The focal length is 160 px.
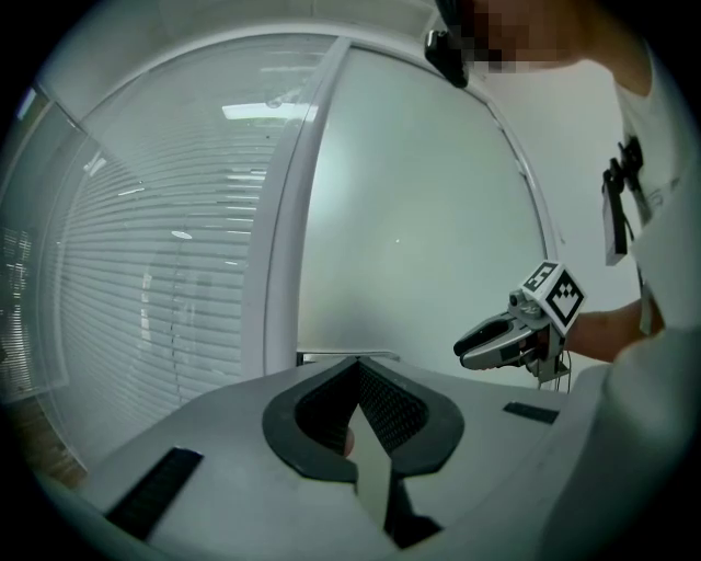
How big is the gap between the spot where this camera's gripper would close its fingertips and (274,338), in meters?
0.136

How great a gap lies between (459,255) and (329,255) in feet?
0.927

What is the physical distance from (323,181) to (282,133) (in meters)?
0.120

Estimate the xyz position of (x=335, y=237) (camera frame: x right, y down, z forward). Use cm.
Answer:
(-2.7, -7.1, 27.6)

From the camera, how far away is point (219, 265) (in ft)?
0.657

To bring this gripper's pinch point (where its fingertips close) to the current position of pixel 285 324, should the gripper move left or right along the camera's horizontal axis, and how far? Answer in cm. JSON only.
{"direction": "left", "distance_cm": 9.3}

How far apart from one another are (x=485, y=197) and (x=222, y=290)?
642 mm

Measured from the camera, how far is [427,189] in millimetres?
329

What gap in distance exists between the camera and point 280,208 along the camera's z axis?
0.682 ft

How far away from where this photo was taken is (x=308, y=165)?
0.231 metres

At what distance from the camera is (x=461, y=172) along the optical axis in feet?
1.184

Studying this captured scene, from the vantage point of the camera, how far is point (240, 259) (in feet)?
0.672

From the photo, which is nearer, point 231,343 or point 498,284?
point 231,343

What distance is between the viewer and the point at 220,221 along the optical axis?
20.4 cm

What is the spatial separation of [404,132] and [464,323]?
0.496m

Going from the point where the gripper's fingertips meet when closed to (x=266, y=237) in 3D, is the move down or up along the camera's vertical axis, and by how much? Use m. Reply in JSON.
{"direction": "up", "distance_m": 0.108}

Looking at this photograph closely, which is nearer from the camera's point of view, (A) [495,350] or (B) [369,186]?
(A) [495,350]

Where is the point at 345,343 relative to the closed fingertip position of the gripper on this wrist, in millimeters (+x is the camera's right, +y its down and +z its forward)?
(-18, 55, 154)

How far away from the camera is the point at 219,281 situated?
199 mm

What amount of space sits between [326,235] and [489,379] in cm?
52.1

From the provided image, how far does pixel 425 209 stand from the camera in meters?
0.321

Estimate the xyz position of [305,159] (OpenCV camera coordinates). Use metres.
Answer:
(-0.074, -0.191, 0.226)

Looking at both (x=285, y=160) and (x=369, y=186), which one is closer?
(x=285, y=160)

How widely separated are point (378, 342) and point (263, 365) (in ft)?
0.607

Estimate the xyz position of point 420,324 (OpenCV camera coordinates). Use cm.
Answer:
(13.0, 8.8, 29.4)
